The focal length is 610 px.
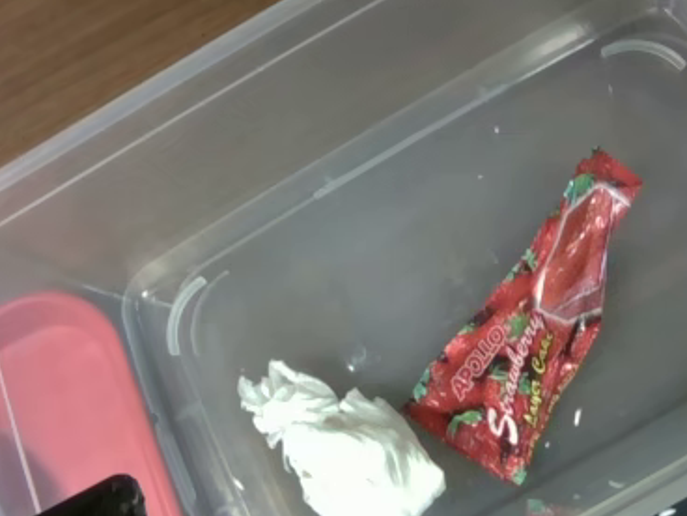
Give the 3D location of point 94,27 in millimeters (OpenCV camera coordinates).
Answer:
(-138, -130, 372)

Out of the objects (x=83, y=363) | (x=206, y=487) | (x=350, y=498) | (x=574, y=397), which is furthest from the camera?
(x=83, y=363)

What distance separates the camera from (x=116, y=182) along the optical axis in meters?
0.238

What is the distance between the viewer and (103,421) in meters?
0.285

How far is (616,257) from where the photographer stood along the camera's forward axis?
246 mm

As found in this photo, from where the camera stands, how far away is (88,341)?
292mm

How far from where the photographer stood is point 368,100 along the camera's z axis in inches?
10.45

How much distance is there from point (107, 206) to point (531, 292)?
16.8cm

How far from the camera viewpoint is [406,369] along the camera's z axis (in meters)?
0.259

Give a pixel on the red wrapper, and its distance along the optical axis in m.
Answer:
(544,324), 0.233 m

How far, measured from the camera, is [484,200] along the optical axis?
0.270 meters

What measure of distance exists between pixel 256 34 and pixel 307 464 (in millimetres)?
150

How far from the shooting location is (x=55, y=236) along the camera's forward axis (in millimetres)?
247

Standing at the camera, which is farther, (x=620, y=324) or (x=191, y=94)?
(x=620, y=324)

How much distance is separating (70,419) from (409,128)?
0.602 ft

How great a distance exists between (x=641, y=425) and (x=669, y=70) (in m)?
0.160

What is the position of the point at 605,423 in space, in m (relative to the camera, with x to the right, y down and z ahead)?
(0.106, 0.067, 0.229)

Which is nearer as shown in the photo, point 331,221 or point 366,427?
point 366,427

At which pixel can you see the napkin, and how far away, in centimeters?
(348,455), 21.4 centimeters
